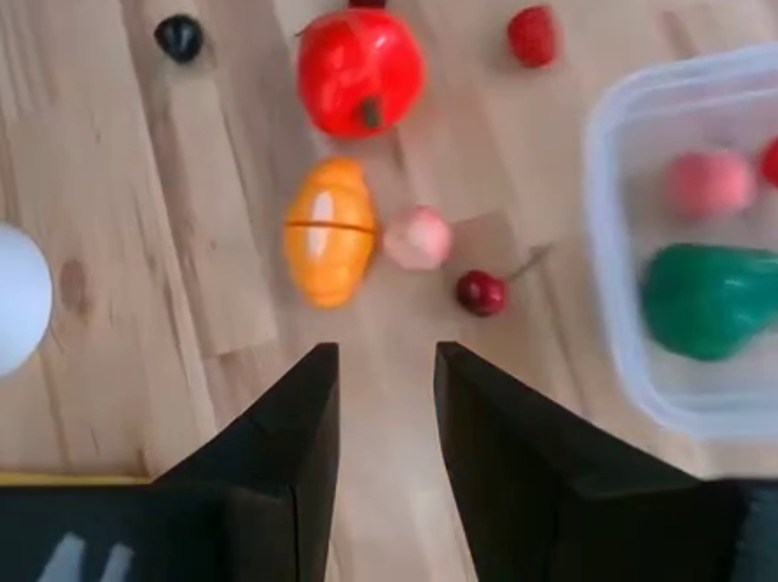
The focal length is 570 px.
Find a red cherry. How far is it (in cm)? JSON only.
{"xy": [481, 291], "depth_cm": 25.6}
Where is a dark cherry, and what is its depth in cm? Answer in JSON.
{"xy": [179, 32], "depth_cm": 29.7}
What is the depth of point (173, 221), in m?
0.309
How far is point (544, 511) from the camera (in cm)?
6.1
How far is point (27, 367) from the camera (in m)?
0.319
